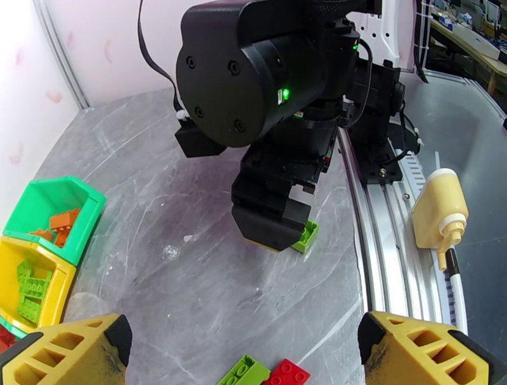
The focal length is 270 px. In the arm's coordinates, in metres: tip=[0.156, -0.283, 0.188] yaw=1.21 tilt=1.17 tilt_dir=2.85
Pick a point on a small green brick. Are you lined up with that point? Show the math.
Small green brick: pixel (310, 235)
Spot straight below the gripper: (276, 361)
Gap right in the image ≈ 0.048 m
Gap up in the image ≈ 0.140 m
Image right, in the arm's axes = (cos(yaw), sin(yaw)) = (cos(1.21), sin(1.21)) = (0.353, 0.936)
Image up, in the arm's axes = (-sin(yaw), cos(yaw)) = (-0.936, 0.353)
Move = gap right × image right + gap up × image up = 0.048 × (0.353, 0.936) + 0.140 × (-0.936, 0.353) = (-0.114, 0.094) m
New position = tip + move = (0.156, -0.283) + (-0.114, 0.094) = (0.042, -0.189) m
Length of the move = √((-0.114)² + 0.094²) = 0.148 m
Lined up (within 0.02 m)? 0.148 ≥ 0.02, so no
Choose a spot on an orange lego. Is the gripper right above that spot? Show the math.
Orange lego: pixel (50, 234)
Spot straight below the gripper: (276, 361)
Gap right in the image ≈ -0.375 m
Gap up in the image ≈ 0.166 m
Image right, in the arm's axes = (cos(yaw), sin(yaw)) = (cos(1.21), sin(1.21)) = (0.353, 0.936)
Image up, in the arm's axes = (-sin(yaw), cos(yaw)) = (-0.936, 0.353)
Move = gap right × image right + gap up × image up = -0.375 × (0.353, 0.936) + 0.166 × (-0.936, 0.353) = (-0.288, -0.292) m
New position = tip + move = (0.156, -0.283) + (-0.288, -0.292) = (-0.132, -0.575) m
Length of the move = √((-0.288)² + (-0.292)²) = 0.410 m
Lined up (within 0.02 m)? 0.410 ≥ 0.02, so no
